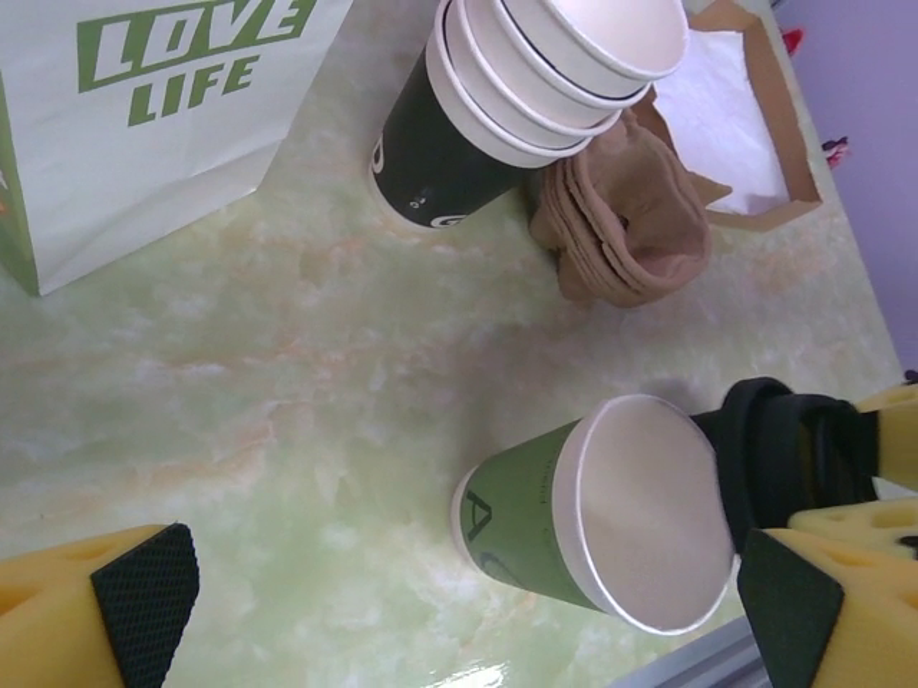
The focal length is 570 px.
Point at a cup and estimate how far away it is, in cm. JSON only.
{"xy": [542, 512], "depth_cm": 21.3}
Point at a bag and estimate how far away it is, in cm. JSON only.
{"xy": [148, 111], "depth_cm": 16.8}
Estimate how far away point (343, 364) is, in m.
0.28
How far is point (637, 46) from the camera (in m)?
0.20
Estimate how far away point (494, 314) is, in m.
0.34
